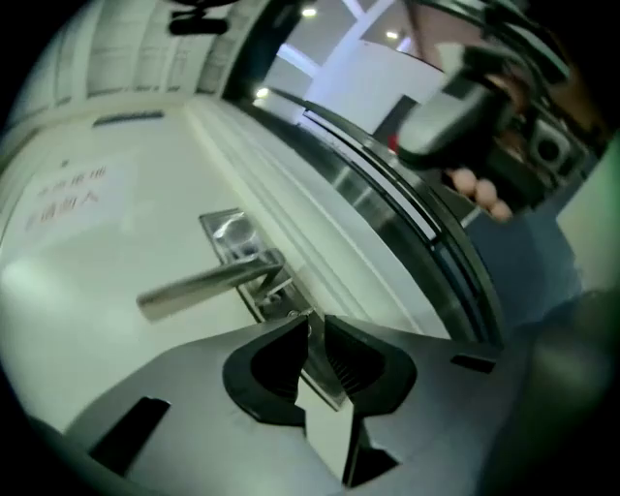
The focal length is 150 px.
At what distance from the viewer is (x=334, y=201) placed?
0.397 m

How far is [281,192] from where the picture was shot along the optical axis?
25.4 cm

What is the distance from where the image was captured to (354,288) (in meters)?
0.210

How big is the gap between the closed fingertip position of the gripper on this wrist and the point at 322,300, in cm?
8.9

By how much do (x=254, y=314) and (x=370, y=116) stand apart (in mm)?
3404

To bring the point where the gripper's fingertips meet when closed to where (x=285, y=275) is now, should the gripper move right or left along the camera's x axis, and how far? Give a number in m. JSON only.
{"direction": "left", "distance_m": 0.044}

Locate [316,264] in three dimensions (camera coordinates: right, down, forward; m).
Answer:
(0.005, 0.027, 0.206)

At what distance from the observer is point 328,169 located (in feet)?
1.534

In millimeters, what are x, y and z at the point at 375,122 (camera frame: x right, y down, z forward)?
(1189, -2348, 2163)

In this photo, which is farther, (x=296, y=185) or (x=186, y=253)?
(x=296, y=185)

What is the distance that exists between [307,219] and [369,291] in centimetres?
15.4

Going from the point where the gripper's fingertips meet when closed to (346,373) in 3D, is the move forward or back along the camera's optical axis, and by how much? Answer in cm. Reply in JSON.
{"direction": "back", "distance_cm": 3.3}

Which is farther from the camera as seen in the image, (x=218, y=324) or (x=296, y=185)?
(x=296, y=185)

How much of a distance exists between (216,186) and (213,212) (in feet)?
0.240

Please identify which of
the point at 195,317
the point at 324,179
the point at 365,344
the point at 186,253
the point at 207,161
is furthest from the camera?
the point at 324,179

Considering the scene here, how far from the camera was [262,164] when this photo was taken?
28.0 centimetres

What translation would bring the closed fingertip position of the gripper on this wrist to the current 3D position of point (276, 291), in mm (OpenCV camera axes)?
(-51, 1, 60)

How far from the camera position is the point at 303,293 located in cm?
20.0

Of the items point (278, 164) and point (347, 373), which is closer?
point (347, 373)

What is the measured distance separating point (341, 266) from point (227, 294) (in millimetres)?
160

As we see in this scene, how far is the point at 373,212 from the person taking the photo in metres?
0.424

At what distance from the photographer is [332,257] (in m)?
0.223

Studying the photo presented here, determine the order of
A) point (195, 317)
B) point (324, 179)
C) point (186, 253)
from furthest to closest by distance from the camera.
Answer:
point (324, 179)
point (186, 253)
point (195, 317)

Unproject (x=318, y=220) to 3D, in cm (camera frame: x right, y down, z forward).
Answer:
(1.0, -4.4, 25.0)

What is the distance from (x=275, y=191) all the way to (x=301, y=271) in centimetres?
15.2

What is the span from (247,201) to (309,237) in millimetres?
127

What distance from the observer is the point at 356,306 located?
0.197 meters
